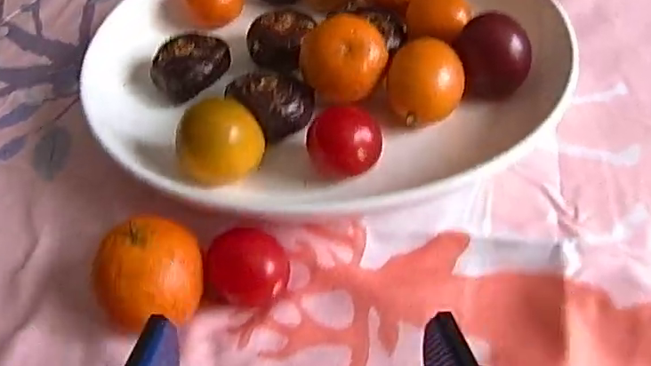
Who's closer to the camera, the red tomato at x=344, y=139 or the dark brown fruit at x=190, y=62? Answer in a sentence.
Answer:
Of the red tomato at x=344, y=139 and the dark brown fruit at x=190, y=62, nearest the camera position is the red tomato.
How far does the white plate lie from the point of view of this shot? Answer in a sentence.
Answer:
Seen from the camera, the white plate lies at a depth of 233 millimetres.
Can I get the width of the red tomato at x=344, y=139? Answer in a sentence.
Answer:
The red tomato at x=344, y=139 measures 30 millimetres across.
